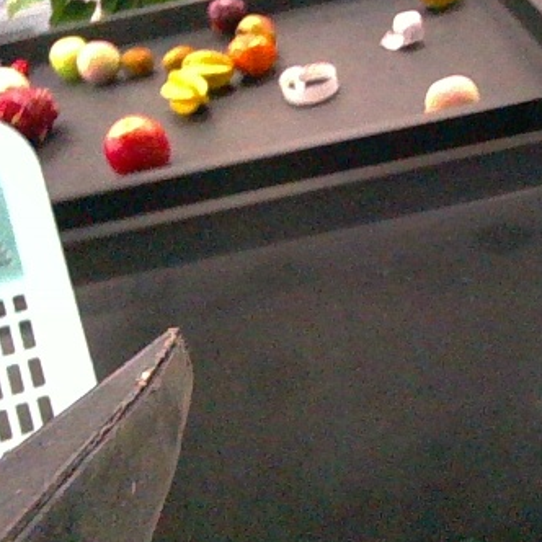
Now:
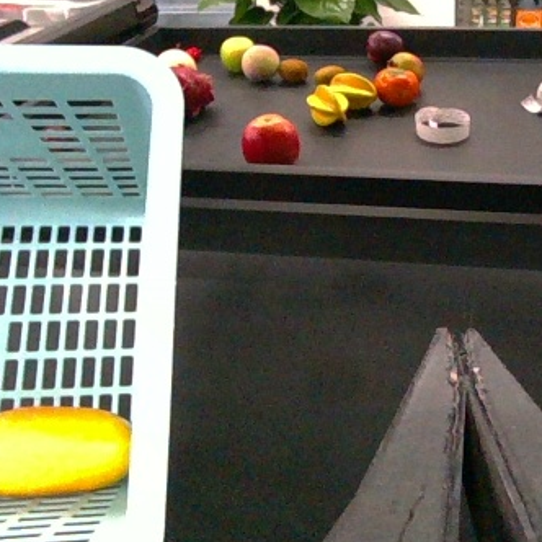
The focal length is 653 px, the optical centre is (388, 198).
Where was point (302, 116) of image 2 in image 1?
[162, 109]
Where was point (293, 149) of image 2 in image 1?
[162, 149]
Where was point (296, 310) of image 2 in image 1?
[215, 318]
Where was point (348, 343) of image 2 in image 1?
[279, 335]
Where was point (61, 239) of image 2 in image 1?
out of view
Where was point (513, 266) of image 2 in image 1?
[418, 211]
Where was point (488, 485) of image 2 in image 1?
on the gripper
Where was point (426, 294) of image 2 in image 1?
[342, 263]
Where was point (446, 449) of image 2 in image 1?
on the gripper
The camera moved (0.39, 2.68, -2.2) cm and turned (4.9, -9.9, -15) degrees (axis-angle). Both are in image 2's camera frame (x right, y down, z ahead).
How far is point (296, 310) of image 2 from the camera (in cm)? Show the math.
Same point in image 1: (215, 318)
Lens distortion: small
With the camera's turn undone = (215, 318) rotated by (-4.9, 9.9, 15) degrees = (297, 337)
Parallax in y = 337 − 310 = 27 px
Pixels from centre = 337 − 198 = 139 px
Depth = (focal length × move down − pixels from centre × move ahead) / parallax = (653 × 2.68 − 139 × (-2.2)) / 27 = (1750.04 − (-305.8)) / 27 = 2055.84 / 27 = 76.1 cm
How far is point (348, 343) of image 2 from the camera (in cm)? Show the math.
Same point in image 1: (279, 335)
Lens distortion: small
With the camera's turn undone = (279, 335) rotated by (-4.9, 9.9, 15) degrees = (352, 372)
Parallax in y = 372 − 343 = 29 px
Pixels from centre = 372 − 198 = 174 px
Depth = (focal length × move down − pixels from centre × move ahead) / parallax = (653 × 2.68 − 174 × (-2.2)) / 29 = (1750.04 − (-382.8)) / 29 = 2132.84 / 29 = 73.5 cm
